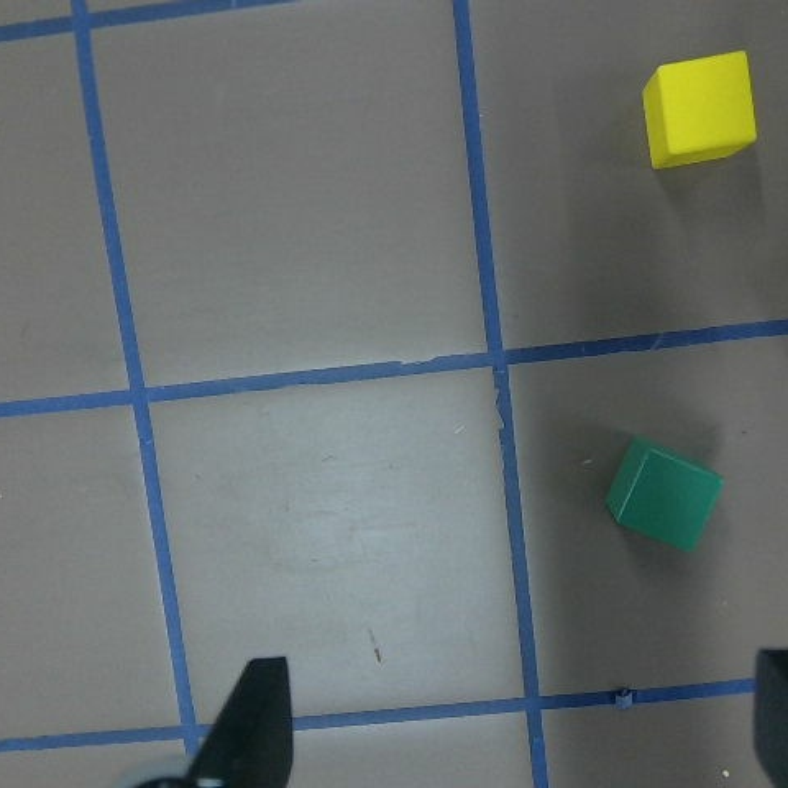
How much jaw opening does the green cube near (x=662, y=496) require in mm? A rough figure will do.

59 mm

